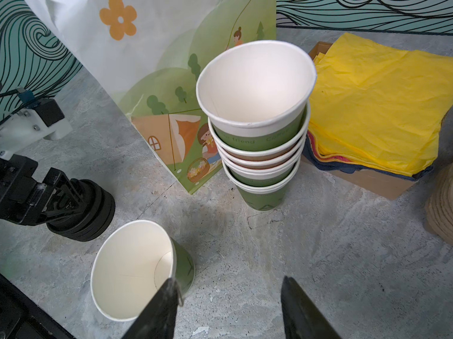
Taking image rows numbered from the bottom, is the row of the green paper cup at pixel (140, 256) minus the row of the top cup at pixel (256, 83) negative or positive?
A: negative
B: positive

A

Excluding the object nearer the right edge of the view, which one remains, the green paper cup at pixel (140, 256) or the top cup at pixel (256, 83)?
A: the top cup
B: the green paper cup

B

Shove the green paper cup at pixel (140, 256) away from the top cup at pixel (256, 83): does it go left or right in this picture?
A: left
B: right

A

